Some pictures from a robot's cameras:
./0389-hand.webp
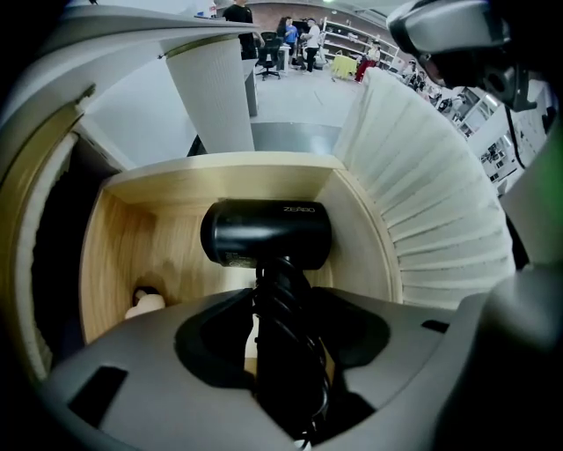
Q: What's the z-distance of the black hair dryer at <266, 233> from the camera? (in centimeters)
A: 10.7cm
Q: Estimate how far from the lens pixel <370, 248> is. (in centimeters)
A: 9.1cm
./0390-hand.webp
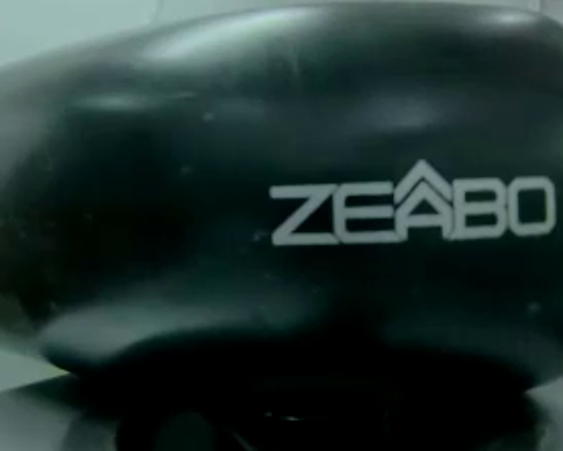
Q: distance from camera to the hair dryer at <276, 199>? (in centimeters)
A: 4.8cm
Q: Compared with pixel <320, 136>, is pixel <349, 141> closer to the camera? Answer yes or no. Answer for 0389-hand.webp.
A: Yes
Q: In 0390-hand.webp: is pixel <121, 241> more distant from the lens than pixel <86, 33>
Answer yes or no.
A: No
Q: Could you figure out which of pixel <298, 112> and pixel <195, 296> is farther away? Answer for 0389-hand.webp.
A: Pixel <298, 112>
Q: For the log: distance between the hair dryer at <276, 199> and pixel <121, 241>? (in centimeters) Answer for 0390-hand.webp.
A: 3.0cm
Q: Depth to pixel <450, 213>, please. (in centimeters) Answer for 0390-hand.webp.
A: 4.4cm
